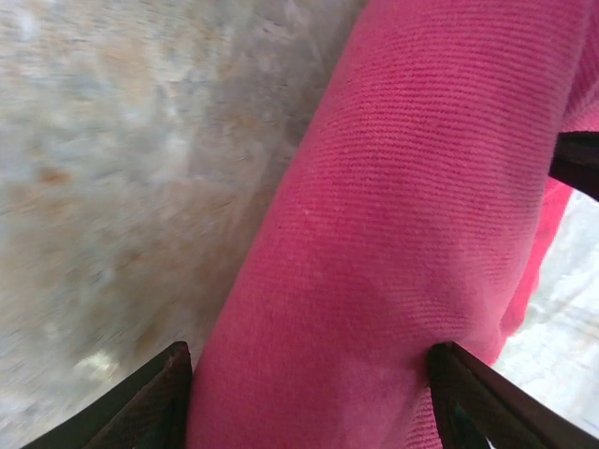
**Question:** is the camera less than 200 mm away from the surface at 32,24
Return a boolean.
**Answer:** True

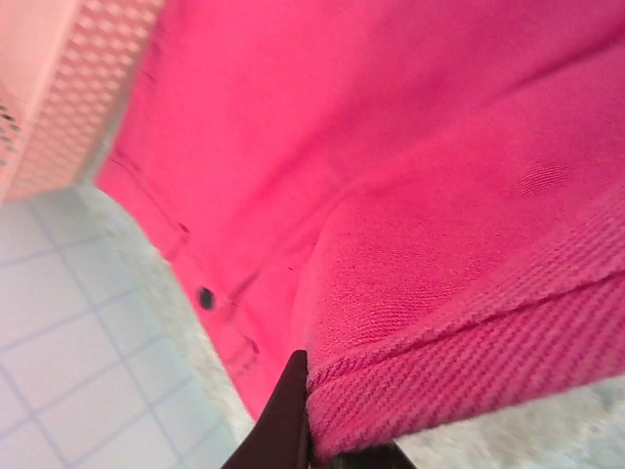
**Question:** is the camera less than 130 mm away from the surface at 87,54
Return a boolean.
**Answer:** False

